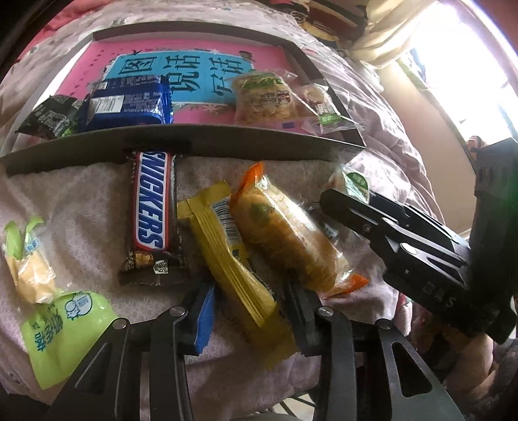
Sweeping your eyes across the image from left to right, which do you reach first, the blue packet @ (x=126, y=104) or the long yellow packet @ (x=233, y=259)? The blue packet
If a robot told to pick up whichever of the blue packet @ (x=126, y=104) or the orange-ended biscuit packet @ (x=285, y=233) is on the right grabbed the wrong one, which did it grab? The blue packet
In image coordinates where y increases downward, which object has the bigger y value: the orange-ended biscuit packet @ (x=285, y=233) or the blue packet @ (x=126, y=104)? The orange-ended biscuit packet
